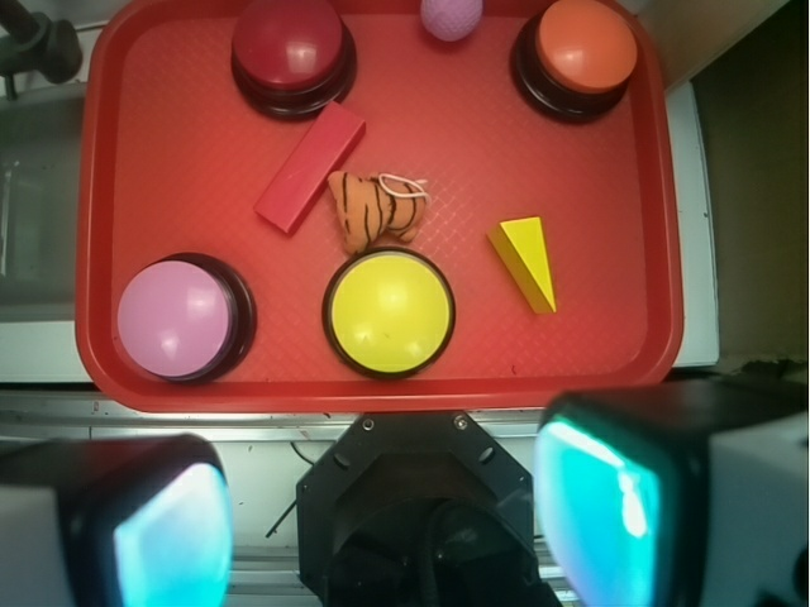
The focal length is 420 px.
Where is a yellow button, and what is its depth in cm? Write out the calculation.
Location: (389, 312)
Opposite edges: (324, 313), (453, 313)
Span in the image = 453 - 324 = 129 px
Actual span ≈ 7.9 cm
Distance from the camera = focal length × actual span / span in the image = 420 × 7.9 / 129 = 25.7 cm
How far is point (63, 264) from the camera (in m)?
0.279
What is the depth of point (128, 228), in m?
0.279
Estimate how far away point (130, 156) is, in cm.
28.1
